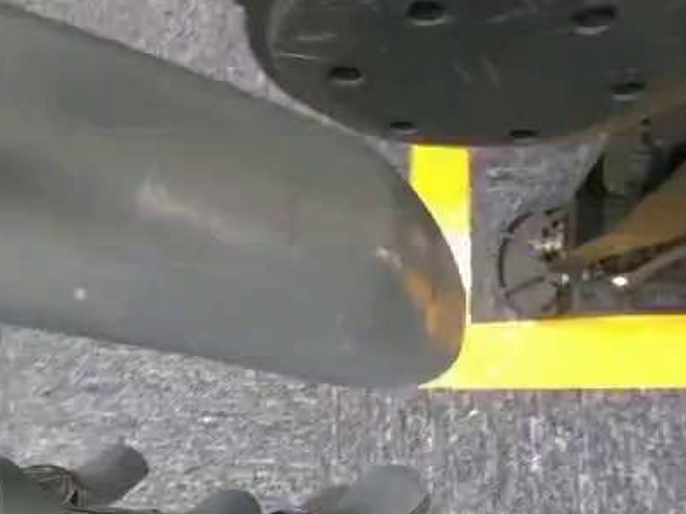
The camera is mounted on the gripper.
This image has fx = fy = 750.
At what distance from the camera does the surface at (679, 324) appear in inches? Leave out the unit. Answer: 25.3
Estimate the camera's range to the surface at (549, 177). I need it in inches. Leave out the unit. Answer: 28.5
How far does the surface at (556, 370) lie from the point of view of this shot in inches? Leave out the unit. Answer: 26.6
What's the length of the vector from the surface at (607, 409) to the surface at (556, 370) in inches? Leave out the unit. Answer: 2.1
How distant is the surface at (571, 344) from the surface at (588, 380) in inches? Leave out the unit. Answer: 1.3
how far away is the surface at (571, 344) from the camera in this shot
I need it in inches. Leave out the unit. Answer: 26.6
